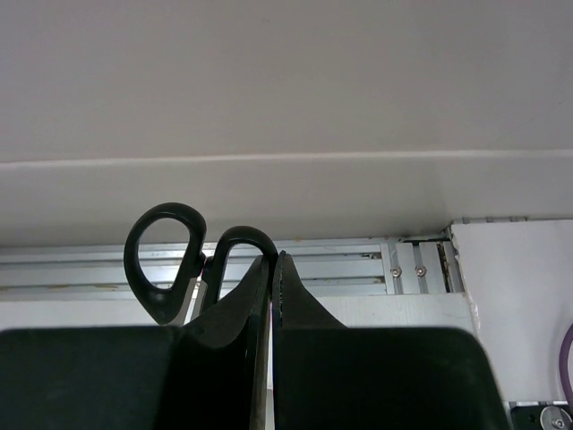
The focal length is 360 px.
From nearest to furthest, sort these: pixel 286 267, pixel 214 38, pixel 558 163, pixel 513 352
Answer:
pixel 286 267
pixel 214 38
pixel 558 163
pixel 513 352

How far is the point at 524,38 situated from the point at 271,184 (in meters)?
0.215

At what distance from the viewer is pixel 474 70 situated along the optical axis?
224mm

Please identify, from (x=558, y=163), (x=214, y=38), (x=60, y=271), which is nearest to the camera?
(x=214, y=38)

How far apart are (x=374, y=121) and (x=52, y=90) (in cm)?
21.9

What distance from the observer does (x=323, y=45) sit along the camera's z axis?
0.669ft

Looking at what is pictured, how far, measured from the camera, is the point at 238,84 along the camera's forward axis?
0.741ft

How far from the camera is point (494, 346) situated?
361 mm

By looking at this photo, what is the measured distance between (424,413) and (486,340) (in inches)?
15.82

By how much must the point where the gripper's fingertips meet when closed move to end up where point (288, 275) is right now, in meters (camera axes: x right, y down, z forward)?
(0.005, 0.000, -0.033)

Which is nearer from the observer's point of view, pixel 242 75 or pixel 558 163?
pixel 242 75

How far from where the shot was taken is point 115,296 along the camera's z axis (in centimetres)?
41.3

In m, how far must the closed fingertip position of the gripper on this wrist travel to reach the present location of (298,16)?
0.133

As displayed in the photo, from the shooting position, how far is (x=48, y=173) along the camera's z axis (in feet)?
1.004

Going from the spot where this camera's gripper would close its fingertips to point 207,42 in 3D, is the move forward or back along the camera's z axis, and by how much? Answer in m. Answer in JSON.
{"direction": "forward", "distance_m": 0.048}

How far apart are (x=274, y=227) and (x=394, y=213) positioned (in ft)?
0.450

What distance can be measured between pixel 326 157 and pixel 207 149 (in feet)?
0.324

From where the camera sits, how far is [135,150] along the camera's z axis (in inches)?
11.18

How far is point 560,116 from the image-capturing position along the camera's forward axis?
265 mm

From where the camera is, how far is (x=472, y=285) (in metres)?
0.387

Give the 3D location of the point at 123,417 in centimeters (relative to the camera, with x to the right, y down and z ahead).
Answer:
(-1.4, 1.7, 2.9)

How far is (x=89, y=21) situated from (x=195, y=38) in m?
0.054

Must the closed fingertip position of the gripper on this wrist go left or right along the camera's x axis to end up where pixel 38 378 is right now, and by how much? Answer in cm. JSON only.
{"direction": "left", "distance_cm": 1.7}

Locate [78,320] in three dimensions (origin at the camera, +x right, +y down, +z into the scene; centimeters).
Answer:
(-23.0, 11.3, 38.5)

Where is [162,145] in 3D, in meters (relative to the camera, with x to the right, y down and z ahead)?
(-0.100, -0.057, 0.280)

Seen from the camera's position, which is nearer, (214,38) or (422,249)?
(214,38)

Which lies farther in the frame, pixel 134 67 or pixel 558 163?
pixel 558 163
